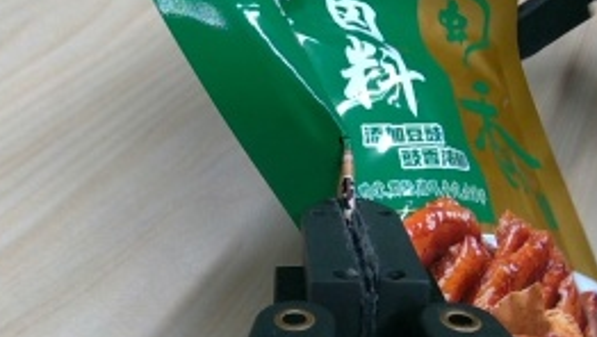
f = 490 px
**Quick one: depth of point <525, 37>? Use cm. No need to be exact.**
Looks like 23 cm.

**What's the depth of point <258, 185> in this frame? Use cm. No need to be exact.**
Approximately 19 cm.

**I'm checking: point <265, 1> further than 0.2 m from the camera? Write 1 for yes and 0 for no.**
0

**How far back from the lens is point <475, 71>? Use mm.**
Roughly 165 mm from the viewpoint.

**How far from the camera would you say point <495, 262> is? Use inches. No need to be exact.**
Looks like 4 in.

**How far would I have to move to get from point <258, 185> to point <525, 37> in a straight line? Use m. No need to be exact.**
Around 0.14 m, point to point.

